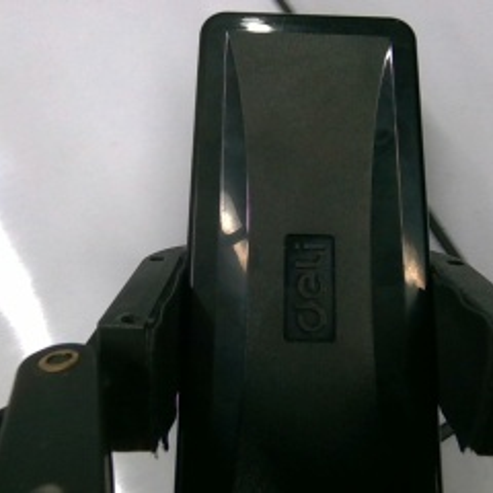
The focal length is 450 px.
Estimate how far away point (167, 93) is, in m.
0.13
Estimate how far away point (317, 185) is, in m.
0.08
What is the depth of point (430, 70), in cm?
13.6
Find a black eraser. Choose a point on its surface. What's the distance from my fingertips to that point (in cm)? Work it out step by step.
Where the fingertips would meet: at (289, 272), depth ≈ 11.2 cm
Black eraser: at (311, 255), depth ≈ 7.8 cm
Forward = object depth − fingertip depth = 7.8 − 11.2 = -3.4 cm
Right of the fingertips ≈ 0.1 cm
Down from the fingertips ≈ -0.5 cm
Total distance = √(forward² + right² + down²) = √((-3.4)² + 0.1² + (-0.5)²) = 3.4 cm
